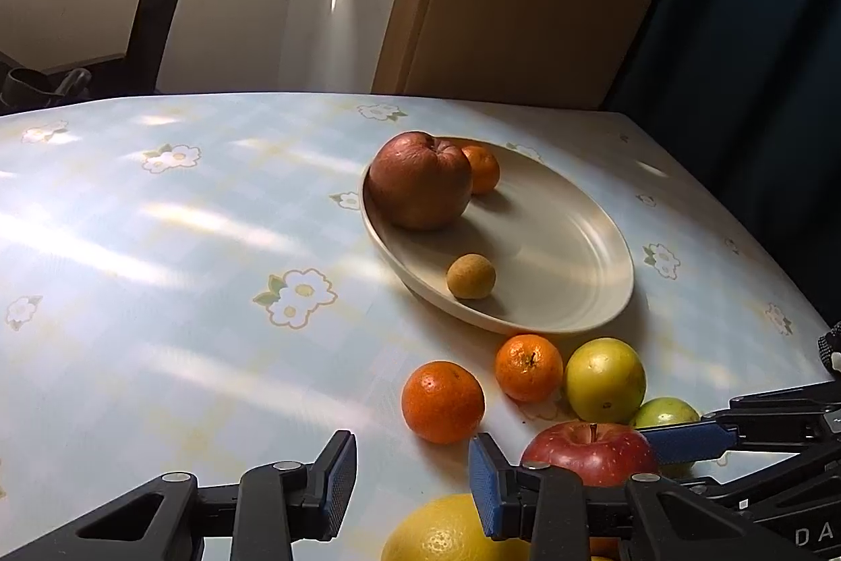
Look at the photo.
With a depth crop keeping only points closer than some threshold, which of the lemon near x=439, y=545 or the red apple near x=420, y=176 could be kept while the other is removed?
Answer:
the lemon
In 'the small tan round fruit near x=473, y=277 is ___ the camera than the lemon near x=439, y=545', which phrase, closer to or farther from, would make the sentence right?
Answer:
farther from
